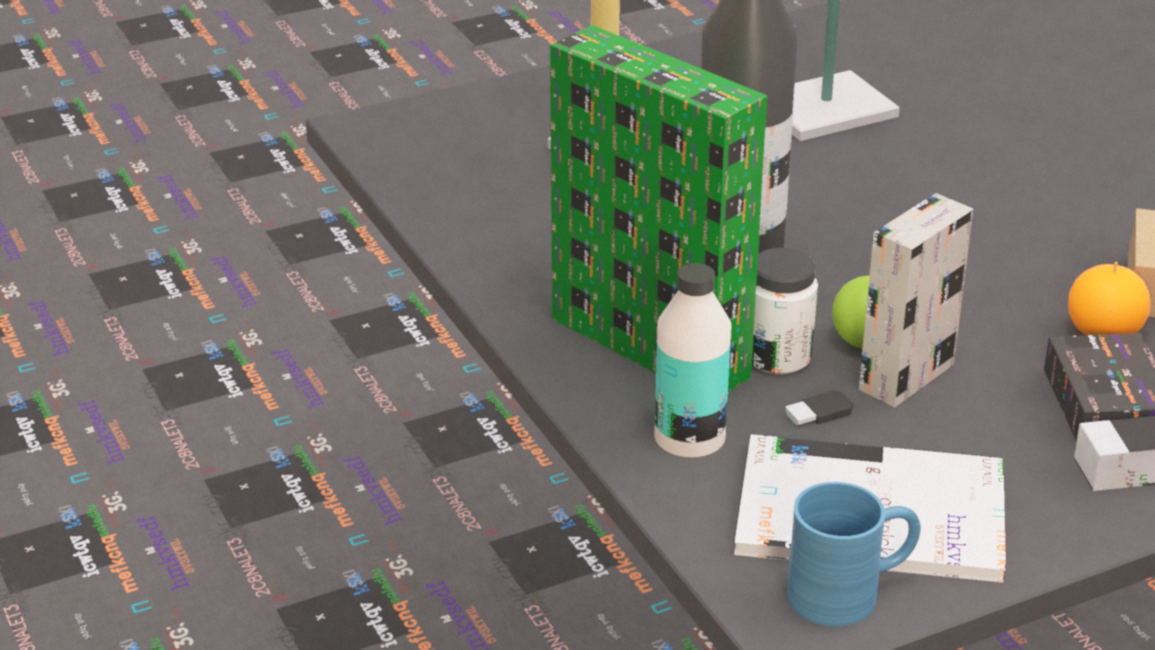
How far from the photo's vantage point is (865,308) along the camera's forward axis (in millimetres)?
1813

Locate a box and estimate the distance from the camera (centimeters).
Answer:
(1101, 377), 175.2 centimeters

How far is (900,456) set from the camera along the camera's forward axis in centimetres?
169.9

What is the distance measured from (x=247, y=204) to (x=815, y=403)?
6.267ft

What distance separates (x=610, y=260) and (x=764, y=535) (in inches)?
12.35

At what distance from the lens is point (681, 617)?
8.611 ft

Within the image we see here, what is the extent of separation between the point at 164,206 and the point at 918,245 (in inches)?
80.85

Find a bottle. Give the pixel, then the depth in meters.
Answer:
[692, 366], 1.668 meters

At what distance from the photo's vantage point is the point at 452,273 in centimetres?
195.9

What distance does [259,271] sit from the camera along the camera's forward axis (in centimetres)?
331.5

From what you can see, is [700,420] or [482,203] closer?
[700,420]

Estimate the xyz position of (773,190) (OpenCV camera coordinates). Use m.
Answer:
(0.185, -0.127, 1.921)

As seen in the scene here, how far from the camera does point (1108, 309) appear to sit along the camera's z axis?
1821 mm

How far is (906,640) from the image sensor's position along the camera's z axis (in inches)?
60.33

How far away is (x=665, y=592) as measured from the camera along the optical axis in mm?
2664

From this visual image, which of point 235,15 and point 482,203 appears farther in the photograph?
point 235,15

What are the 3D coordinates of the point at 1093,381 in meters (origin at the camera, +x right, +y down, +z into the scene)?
(0.442, 0.048, 1.747)

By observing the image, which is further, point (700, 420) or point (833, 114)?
point (833, 114)

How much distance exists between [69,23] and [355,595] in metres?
1.864
